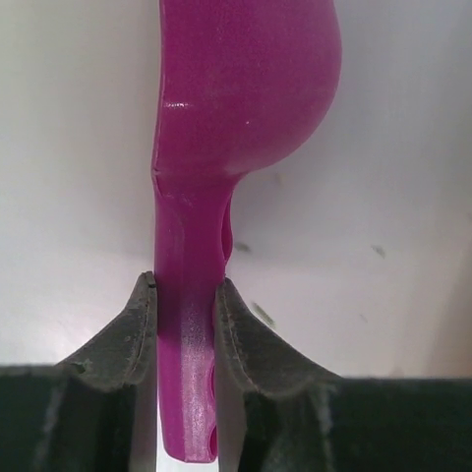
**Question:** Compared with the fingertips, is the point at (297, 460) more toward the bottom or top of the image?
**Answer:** bottom

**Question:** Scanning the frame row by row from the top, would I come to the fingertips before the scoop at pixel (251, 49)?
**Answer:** no

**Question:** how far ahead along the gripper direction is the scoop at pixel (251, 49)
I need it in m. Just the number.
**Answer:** 0.027

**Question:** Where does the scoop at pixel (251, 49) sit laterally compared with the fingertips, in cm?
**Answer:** right: 1.6

